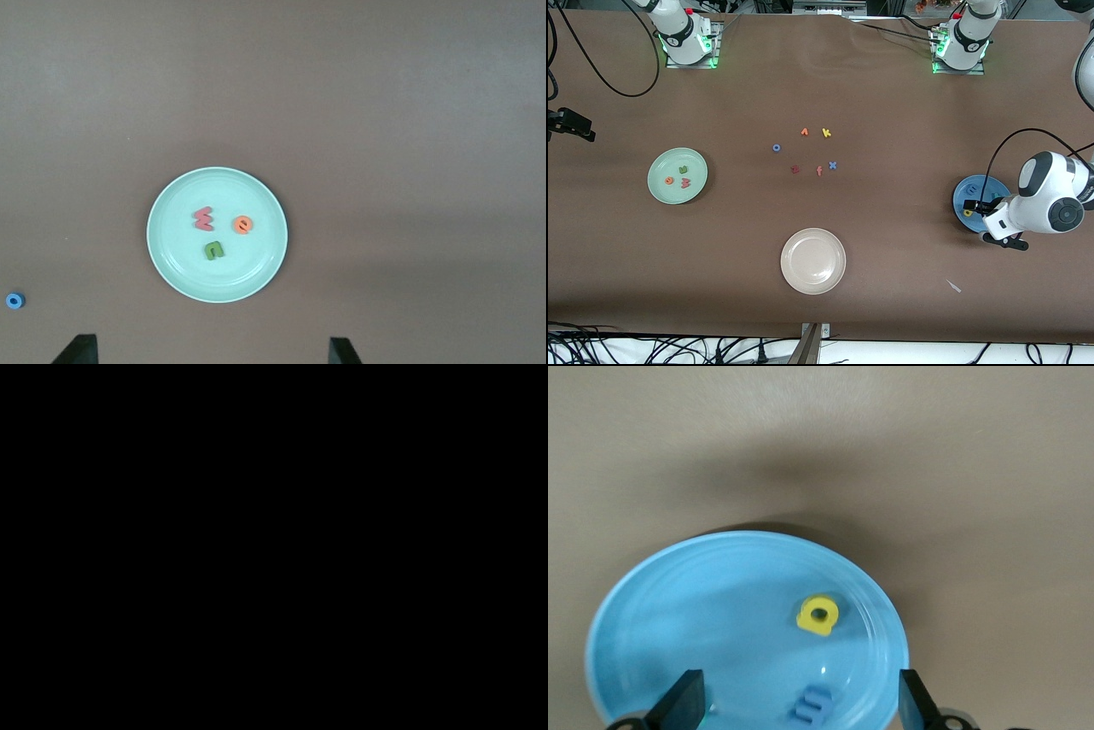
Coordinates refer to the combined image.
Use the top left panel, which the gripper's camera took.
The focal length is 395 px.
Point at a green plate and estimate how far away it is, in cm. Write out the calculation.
Location: (174, 263)
Endpoints: (147, 235), (287, 235)
Size in the image = 287 - 147 = 140 px
Actual size ≈ 20.1 cm
Depth = focal length * actual size / size in the image = 395 * 20.1 / 140 = 56.7 cm
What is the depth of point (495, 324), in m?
0.596
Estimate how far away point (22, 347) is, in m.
0.626
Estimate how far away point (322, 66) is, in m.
0.538
